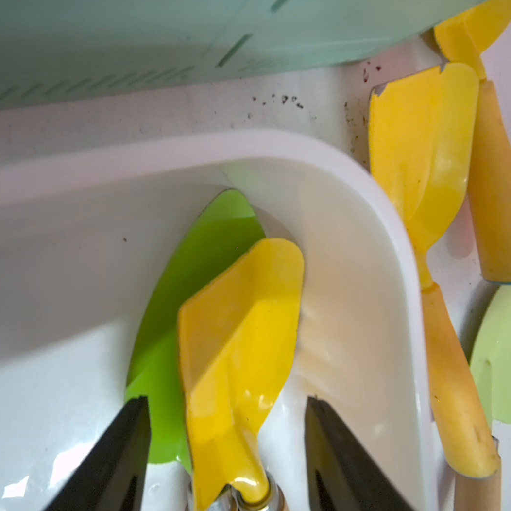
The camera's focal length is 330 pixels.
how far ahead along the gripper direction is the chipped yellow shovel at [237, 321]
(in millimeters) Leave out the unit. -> 25
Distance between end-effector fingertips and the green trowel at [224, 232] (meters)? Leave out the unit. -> 0.056
